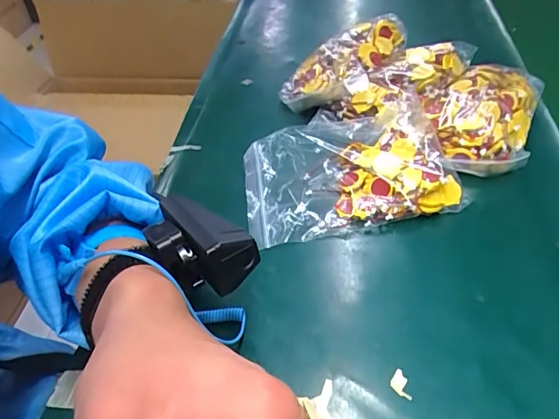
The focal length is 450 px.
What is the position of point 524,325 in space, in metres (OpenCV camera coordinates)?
(0.154, 0.073, 0.284)

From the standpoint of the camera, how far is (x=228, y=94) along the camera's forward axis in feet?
1.71

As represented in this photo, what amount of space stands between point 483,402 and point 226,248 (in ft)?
0.55

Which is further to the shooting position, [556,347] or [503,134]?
[503,134]

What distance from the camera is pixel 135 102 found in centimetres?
83.6

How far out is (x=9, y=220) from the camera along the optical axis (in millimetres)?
297

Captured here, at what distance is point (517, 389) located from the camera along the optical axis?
0.26 metres

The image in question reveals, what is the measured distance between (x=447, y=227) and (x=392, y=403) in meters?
0.15

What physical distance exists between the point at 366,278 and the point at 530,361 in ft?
0.36

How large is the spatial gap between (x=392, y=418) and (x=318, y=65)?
33.8 centimetres

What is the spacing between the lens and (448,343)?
0.28 m

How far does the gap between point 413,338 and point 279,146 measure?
0.20m

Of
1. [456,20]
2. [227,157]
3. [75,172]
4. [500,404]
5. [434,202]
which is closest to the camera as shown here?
[500,404]

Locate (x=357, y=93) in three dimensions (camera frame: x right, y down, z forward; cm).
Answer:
(7.1, -10.7, 41.5)

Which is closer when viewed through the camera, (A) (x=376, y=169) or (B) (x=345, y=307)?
(B) (x=345, y=307)

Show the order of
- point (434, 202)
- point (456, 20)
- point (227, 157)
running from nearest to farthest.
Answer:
point (434, 202), point (227, 157), point (456, 20)

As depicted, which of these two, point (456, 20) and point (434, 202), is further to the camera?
point (456, 20)

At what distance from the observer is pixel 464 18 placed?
62.5 cm

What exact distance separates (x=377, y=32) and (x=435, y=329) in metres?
0.31

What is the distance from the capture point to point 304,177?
389 mm

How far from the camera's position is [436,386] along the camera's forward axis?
259mm

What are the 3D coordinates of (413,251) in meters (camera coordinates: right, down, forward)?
(0.098, 0.031, 0.332)

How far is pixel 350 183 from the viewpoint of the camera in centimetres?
37.2
